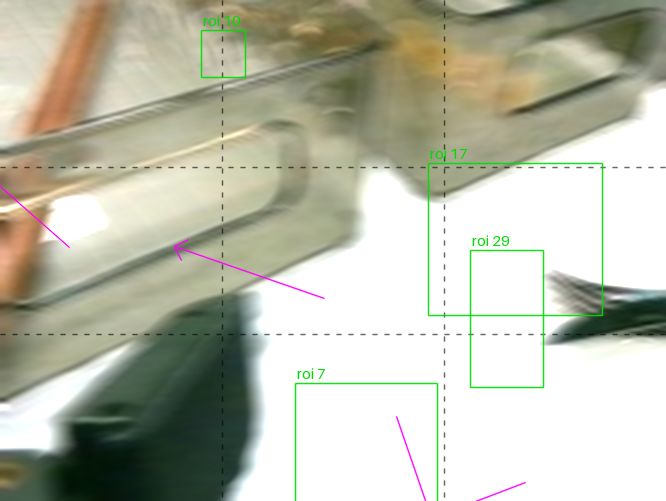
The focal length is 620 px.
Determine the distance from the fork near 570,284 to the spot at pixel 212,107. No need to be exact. Roughly 0.13 meters in a straight line.
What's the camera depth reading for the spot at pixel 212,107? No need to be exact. Its depth is about 0.16 meters.
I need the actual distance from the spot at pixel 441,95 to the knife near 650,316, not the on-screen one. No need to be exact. It comes to 0.10 meters.
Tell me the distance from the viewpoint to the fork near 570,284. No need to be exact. Around 0.21 meters.
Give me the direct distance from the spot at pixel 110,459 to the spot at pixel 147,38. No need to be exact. About 0.30 meters, straight-line.
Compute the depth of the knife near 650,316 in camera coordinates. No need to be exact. Estimated at 0.19 meters.
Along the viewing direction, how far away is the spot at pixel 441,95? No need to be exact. Its depth is about 0.21 meters.
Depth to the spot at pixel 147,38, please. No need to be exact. Roughly 0.33 meters from the viewpoint.
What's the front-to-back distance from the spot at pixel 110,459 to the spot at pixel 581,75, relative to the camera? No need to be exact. by 0.19 meters
